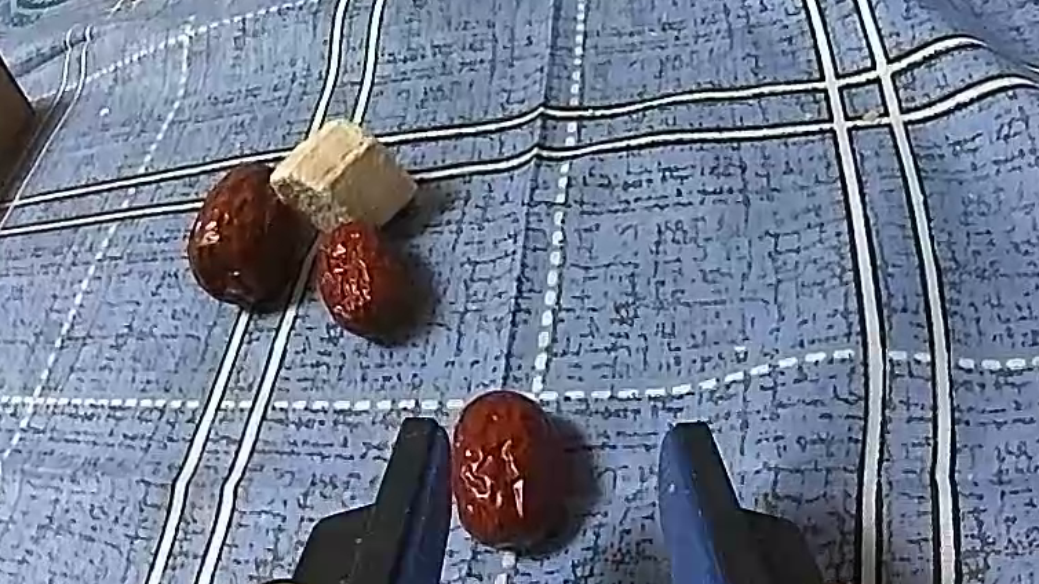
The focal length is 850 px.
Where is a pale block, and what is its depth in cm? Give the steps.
Position in the image: (343, 174)
Edge pixels: (302, 142), (386, 225)
Size in the image = √((386 - 302)² + (225 - 142)²) = 118 px
True size ≈ 3.1 cm
Depth = focal length · true size / size in the image = 850 · 3.1 / 118 = 22.3 cm
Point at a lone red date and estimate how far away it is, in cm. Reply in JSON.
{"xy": [509, 488], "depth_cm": 14.9}
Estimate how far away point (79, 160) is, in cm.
29.2
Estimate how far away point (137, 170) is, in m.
0.276
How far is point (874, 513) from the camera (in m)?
0.141
